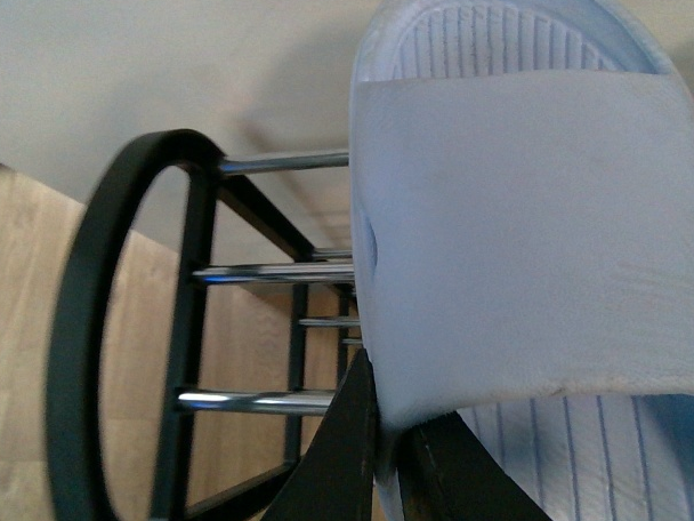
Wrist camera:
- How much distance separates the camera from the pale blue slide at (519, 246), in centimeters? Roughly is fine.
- approx. 8 cm
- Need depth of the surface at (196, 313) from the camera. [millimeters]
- approx. 202 mm
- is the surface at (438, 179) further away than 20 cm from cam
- no
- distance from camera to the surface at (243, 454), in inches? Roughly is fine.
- approx. 27 in
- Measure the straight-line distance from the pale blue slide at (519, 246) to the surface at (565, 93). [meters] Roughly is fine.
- approx. 0.04 m
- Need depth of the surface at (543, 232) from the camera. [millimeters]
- approx. 79 mm
